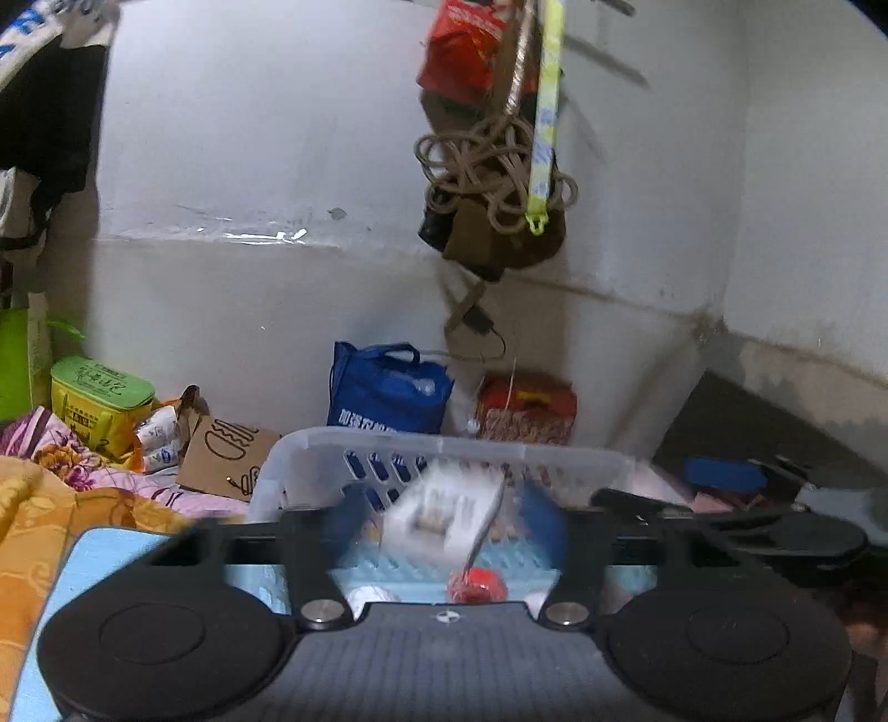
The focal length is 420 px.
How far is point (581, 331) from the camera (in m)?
1.038
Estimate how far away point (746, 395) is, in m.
0.969
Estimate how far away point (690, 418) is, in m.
1.123
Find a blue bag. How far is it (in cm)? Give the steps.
Position in the image: (381, 392)
Endpoints: (329, 382), (451, 390)
Span in pixels = sqrt((451 - 329)^2 + (390 - 382)^2) = 122 px
True span ≈ 26.3 cm
Distance from the camera = focal length * true span / span in pixels = 420 * 26.3 / 122 = 90.5 cm
